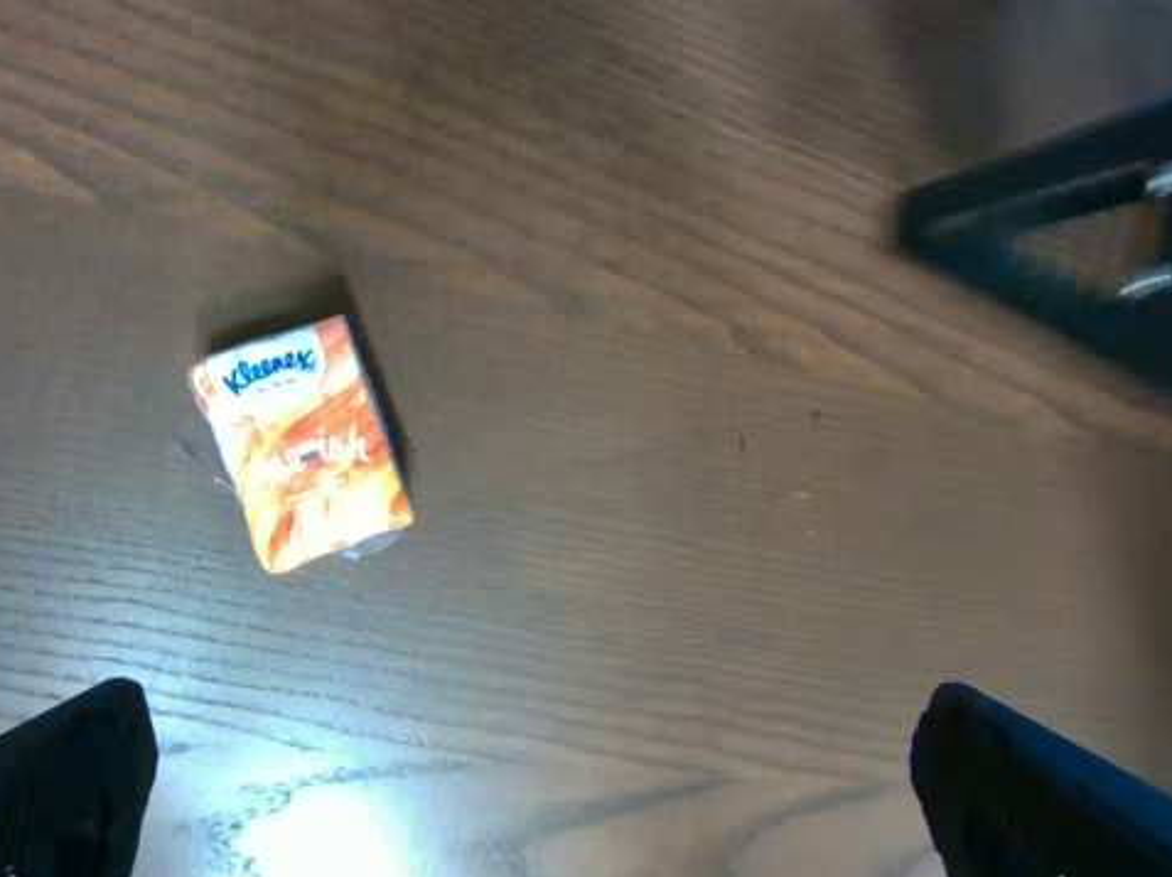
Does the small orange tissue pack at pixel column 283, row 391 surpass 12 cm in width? no
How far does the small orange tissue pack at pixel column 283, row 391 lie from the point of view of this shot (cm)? 26
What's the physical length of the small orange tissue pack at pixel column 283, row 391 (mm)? 73
